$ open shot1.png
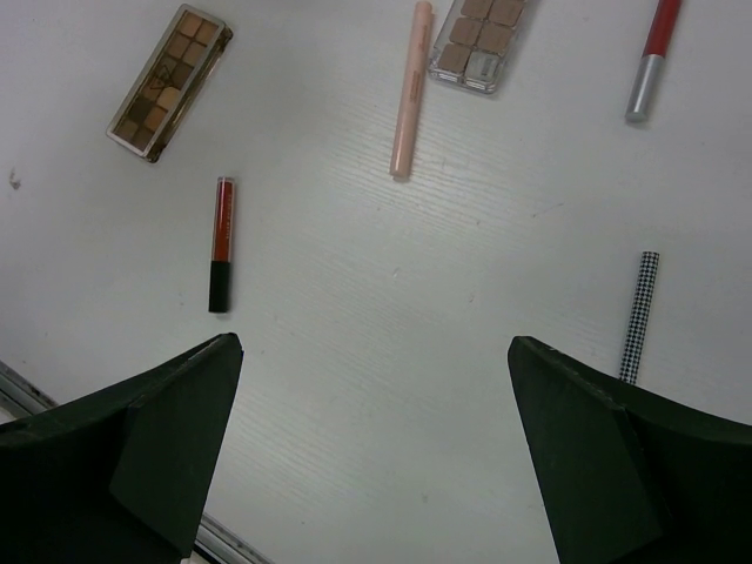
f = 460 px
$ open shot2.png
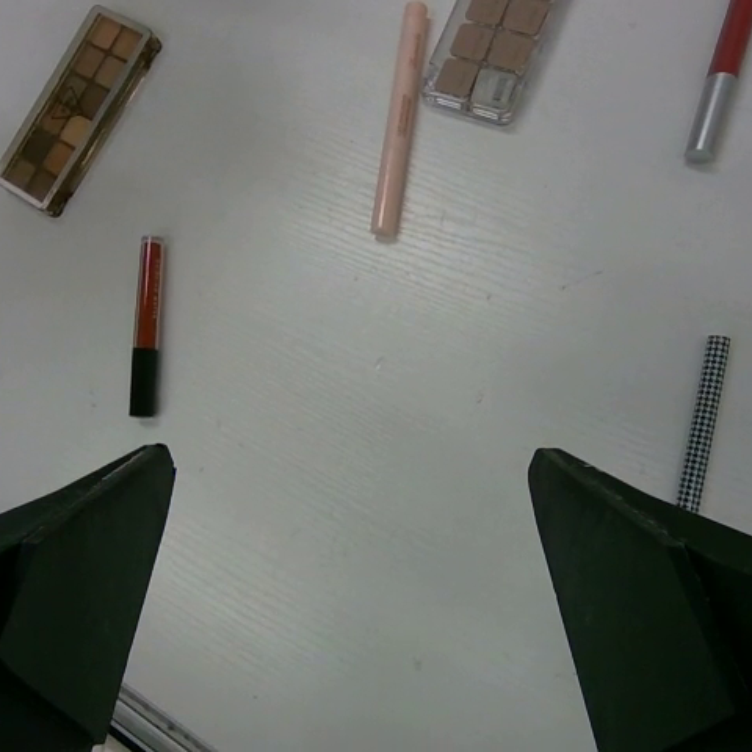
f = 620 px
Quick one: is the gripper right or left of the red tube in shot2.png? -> right
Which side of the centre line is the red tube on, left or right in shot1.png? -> left
